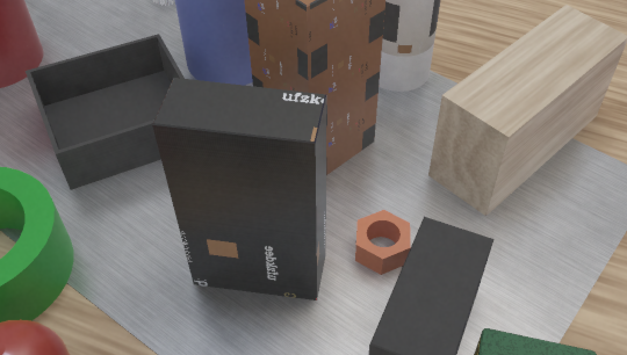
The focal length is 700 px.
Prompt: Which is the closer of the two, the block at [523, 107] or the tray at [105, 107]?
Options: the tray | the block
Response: the block

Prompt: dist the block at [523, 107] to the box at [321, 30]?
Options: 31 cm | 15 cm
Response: 15 cm

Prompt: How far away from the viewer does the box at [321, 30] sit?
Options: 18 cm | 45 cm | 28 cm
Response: 45 cm

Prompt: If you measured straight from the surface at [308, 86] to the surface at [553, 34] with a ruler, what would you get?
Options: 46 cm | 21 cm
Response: 21 cm

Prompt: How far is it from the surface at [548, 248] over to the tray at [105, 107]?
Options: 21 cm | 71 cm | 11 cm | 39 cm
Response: 39 cm

